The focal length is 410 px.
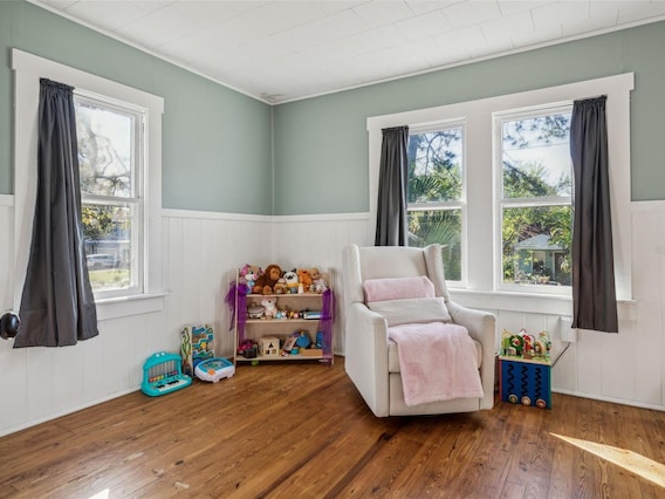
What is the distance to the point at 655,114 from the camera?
2704 millimetres

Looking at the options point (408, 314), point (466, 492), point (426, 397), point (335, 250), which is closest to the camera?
point (466, 492)

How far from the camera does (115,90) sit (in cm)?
278

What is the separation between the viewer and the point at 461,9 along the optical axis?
256 cm

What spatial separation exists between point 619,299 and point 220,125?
11.0ft

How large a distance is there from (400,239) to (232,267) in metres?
1.54

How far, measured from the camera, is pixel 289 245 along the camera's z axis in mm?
4174

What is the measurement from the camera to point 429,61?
330 centimetres

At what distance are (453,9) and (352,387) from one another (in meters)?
2.60

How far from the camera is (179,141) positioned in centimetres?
328

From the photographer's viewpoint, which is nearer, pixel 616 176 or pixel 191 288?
pixel 616 176

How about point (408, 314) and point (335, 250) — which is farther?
point (335, 250)

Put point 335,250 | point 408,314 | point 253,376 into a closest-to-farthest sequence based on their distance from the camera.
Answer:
1. point 408,314
2. point 253,376
3. point 335,250

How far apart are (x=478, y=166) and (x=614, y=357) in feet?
5.35

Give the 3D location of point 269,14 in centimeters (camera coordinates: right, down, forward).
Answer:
(-39, -147, 258)

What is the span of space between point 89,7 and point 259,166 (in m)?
1.93

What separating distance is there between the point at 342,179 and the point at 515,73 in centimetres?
163

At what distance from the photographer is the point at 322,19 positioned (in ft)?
8.68

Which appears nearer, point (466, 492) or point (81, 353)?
point (466, 492)

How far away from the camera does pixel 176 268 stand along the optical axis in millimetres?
3263

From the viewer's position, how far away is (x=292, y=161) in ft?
13.8

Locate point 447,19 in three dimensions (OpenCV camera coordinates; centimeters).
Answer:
(74, -147, 267)

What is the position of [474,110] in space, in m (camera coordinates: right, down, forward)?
(1.11, -1.09, 3.27)
